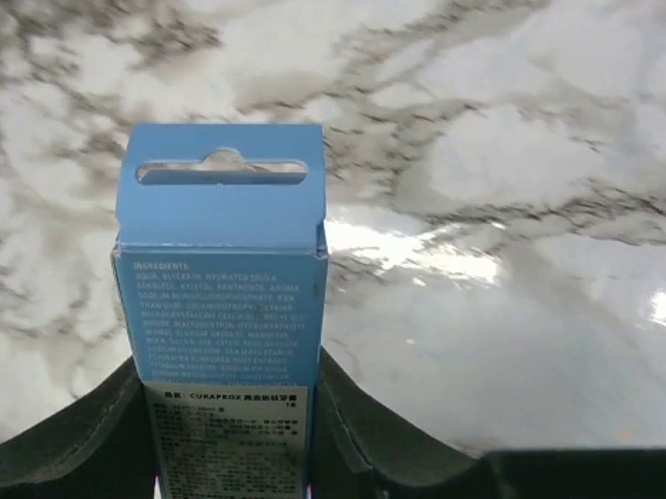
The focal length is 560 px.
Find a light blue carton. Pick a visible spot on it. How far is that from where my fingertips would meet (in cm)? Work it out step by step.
Where the fingertips would meet: at (233, 358), depth ~ 14.9 cm
Light blue carton: at (218, 253), depth ~ 9.6 cm
Forward = object depth - fingertip depth = 9.6 - 14.9 = -5.3 cm
Right of the fingertips ~ 0.0 cm
Down from the fingertips ~ -2.5 cm
Straight-line distance = sqrt(forward**2 + right**2 + down**2) = sqrt((-5.3)**2 + 0.0**2 + (-2.5)**2) = 5.9 cm
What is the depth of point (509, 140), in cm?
23.3
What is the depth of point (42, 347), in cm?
37.7
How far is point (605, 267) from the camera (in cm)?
21.0
